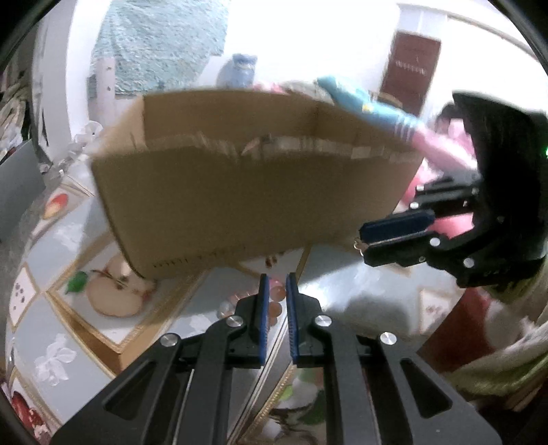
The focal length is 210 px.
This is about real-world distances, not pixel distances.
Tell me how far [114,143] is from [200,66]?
7.040 ft

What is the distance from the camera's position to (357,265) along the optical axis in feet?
0.67

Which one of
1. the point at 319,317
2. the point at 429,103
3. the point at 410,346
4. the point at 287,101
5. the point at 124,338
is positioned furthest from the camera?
the point at 429,103

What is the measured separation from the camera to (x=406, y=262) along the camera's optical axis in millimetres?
114

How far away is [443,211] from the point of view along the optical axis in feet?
0.43

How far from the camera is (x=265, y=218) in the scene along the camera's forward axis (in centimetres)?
15.1

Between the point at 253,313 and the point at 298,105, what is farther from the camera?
the point at 298,105

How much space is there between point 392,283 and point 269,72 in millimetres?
2293

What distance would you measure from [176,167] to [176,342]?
0.08 meters

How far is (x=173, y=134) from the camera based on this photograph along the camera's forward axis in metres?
0.26

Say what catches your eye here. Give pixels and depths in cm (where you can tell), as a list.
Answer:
- fruit-pattern cover (113, 291): 13.2 cm
- open cardboard box (253, 195): 12.9 cm
- ornament (357, 244)
- door (409, 71)

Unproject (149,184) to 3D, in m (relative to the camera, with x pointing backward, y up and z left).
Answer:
(-0.093, 0.024, 0.064)

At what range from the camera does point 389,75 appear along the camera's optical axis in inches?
80.57

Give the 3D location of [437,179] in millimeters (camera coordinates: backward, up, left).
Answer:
(-147, 47, -150)

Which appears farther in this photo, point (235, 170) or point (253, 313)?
point (235, 170)

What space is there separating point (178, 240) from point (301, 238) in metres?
0.11

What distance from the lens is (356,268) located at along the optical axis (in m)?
0.20

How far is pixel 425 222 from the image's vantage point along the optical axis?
12.8 cm
